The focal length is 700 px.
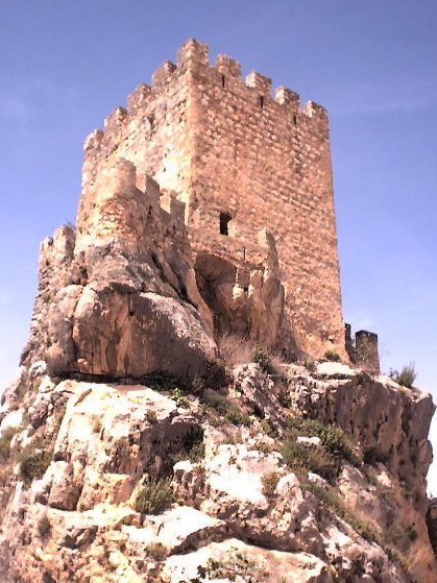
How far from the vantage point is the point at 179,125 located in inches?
693

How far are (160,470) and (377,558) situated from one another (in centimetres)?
353

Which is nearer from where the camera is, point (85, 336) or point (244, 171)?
point (85, 336)

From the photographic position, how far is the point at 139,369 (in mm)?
12114

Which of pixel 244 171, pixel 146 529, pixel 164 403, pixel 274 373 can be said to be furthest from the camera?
pixel 244 171

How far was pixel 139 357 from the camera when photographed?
1214cm

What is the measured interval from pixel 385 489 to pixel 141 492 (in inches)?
242

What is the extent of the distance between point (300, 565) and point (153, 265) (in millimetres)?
6491

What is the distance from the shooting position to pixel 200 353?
12.8 metres

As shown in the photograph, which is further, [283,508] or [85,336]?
[85,336]

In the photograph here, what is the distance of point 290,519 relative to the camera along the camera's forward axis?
9.94 m

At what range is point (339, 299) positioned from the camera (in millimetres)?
18783

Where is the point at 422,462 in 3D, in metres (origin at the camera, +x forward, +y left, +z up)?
(16.51, -4.81, -4.03)

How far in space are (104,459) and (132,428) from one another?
631 millimetres

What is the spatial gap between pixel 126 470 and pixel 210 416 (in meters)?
2.00

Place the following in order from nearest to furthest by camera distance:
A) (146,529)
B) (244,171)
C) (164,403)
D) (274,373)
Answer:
(146,529)
(164,403)
(274,373)
(244,171)

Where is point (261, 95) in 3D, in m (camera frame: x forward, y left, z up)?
(19.32, -1.16, 5.34)

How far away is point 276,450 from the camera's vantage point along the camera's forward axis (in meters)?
11.9

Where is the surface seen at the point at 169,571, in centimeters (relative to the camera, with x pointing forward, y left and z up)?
(897, 63, -361)

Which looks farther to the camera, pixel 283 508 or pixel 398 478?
pixel 398 478

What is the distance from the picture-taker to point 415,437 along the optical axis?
1654 cm

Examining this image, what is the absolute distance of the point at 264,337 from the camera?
1563 cm

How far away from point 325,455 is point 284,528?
3.34 m
